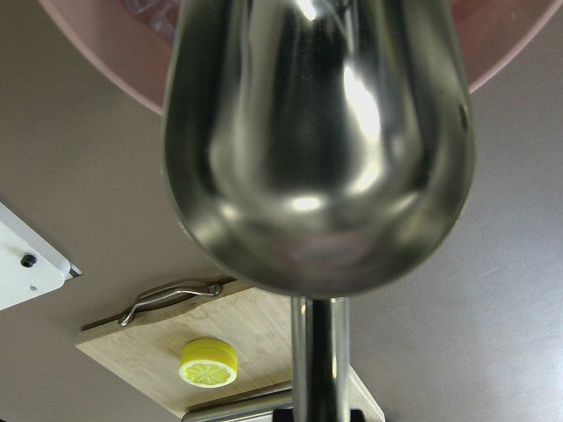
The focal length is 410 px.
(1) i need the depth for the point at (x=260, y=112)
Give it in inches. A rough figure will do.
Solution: Depth: 4 in.
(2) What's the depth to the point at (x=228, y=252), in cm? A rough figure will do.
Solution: Maybe 12 cm.
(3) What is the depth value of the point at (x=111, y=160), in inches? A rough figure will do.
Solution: Around 12 in.
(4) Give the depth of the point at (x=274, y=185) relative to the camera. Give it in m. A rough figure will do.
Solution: The camera is 0.10 m from the point at (x=274, y=185).
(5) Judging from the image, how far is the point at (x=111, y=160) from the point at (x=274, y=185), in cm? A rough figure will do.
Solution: I get 23 cm.
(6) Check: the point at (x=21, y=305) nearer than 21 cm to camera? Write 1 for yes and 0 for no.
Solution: 0
